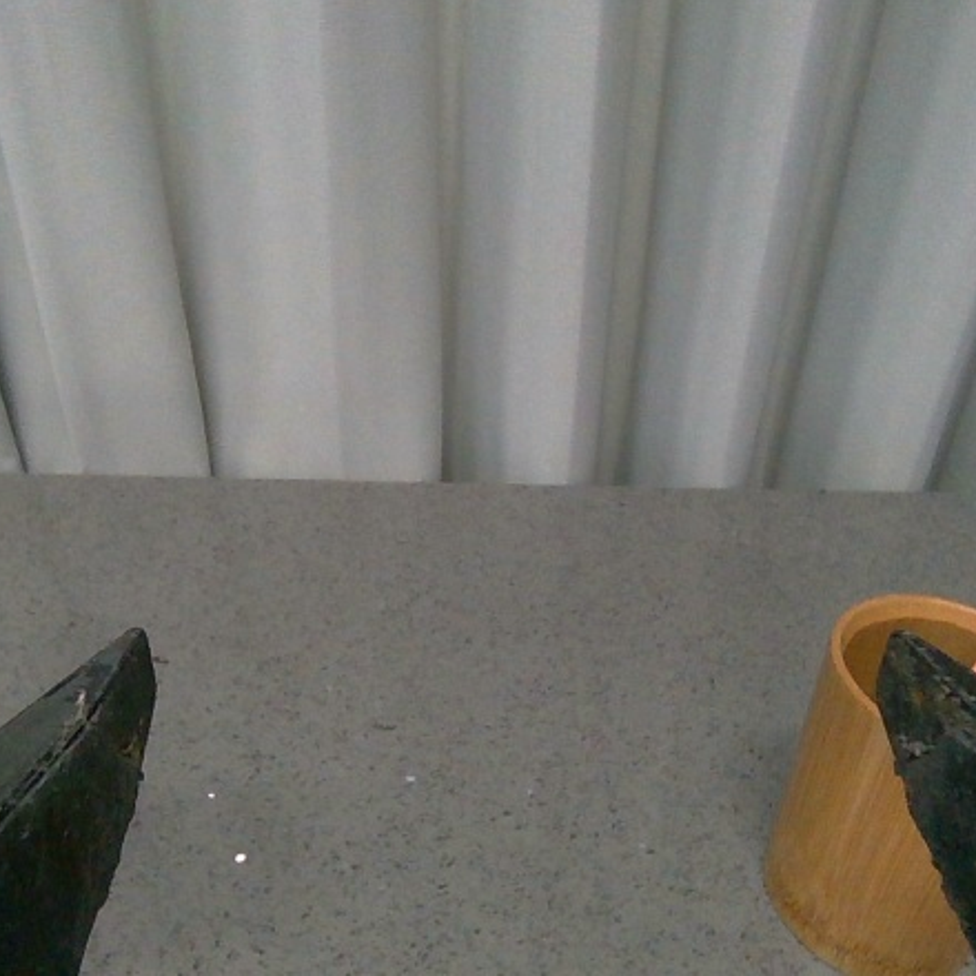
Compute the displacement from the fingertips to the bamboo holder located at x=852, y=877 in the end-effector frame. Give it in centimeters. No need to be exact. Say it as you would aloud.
Fifteen centimetres to the right, twenty-three centimetres down, twelve centimetres forward

